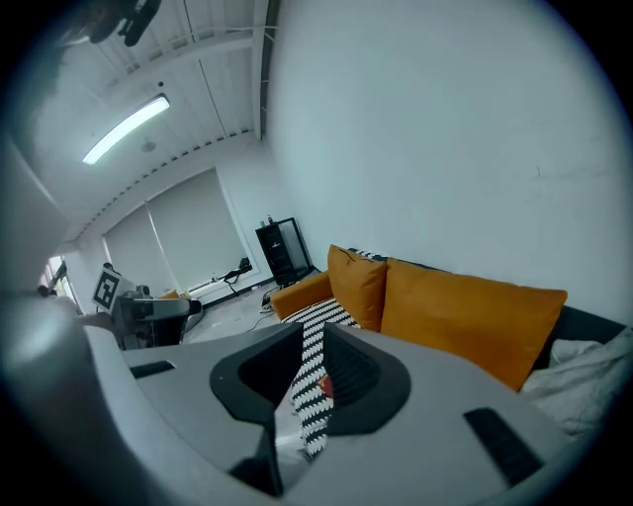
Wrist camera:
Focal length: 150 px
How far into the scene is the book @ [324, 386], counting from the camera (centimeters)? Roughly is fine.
42 cm
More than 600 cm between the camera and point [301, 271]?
No
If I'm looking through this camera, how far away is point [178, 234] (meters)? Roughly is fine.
2.28 m
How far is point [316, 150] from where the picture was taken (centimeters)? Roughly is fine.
95 cm
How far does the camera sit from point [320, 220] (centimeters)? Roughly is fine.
141 cm
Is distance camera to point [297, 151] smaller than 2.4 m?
Yes
